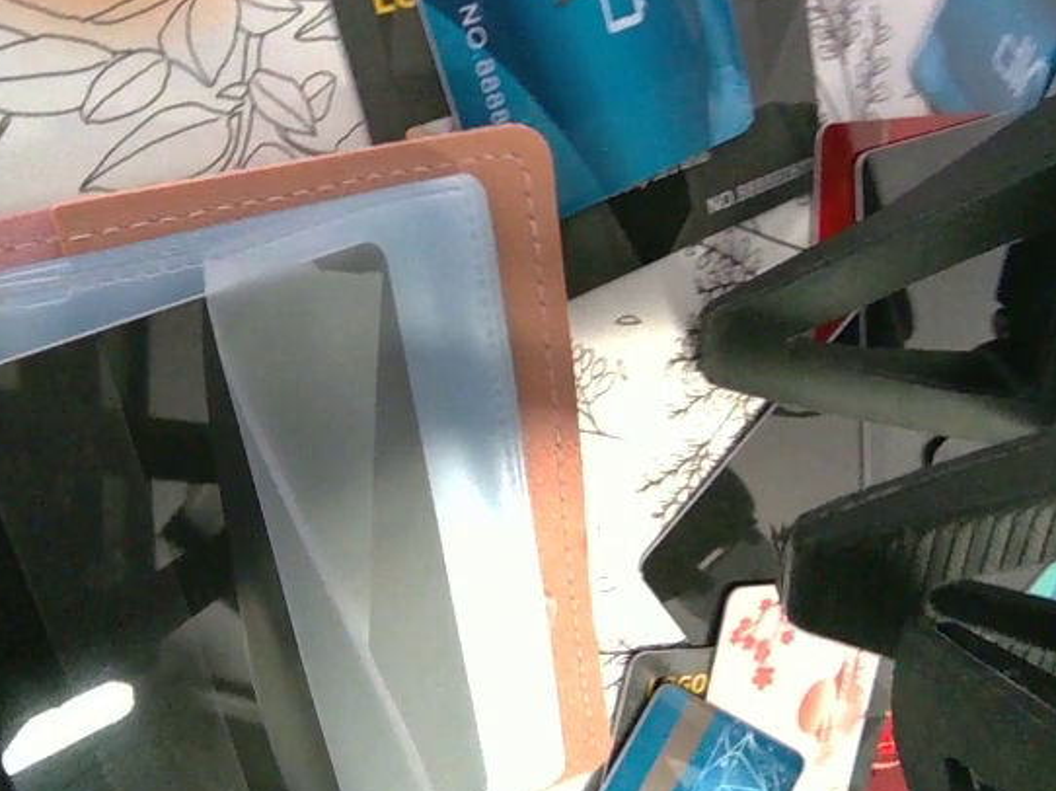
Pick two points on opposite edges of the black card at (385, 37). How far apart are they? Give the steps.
True size ≈ 1.1 cm
Endpoints: (344, 49), (423, 26)
Size in the image = sqrt((423 - 344)^2 + (49 - 26)^2) = 82 px
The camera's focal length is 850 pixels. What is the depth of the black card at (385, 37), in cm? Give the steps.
Depth = focal length * true size / size in the image = 850 * 1.1 / 82 = 11.4 cm
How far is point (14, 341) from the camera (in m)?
0.083
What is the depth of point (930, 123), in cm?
16.7
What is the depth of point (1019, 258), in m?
0.144
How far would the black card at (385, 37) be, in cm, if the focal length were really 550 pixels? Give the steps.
Depth = focal length * true size / size in the image = 550 * 1.1 / 82 = 7.4 cm
